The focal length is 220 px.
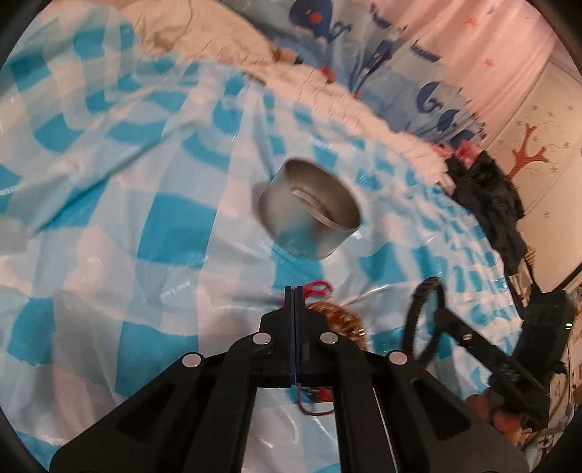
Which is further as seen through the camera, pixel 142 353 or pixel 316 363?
pixel 142 353

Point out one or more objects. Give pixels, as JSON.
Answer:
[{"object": "amber bead bracelet", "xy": [342, 324]}]

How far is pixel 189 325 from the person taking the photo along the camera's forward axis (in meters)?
0.133

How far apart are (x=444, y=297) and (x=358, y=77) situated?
1033 millimetres

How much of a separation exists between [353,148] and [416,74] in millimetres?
770

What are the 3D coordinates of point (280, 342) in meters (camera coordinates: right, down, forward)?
(-0.003, 0.041, 0.081)

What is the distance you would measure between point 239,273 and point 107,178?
5.66 inches

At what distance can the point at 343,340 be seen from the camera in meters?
0.077

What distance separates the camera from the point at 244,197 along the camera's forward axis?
205 millimetres

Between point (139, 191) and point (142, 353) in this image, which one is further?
point (139, 191)

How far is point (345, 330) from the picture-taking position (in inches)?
6.55

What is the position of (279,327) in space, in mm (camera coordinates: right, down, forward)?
(-4, 38, 90)

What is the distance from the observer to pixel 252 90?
314 mm

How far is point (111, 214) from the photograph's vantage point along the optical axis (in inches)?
5.22

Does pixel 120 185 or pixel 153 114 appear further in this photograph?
pixel 153 114

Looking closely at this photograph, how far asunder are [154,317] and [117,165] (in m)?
0.128

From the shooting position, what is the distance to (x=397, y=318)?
21.8 cm

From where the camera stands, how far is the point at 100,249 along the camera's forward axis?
0.115m
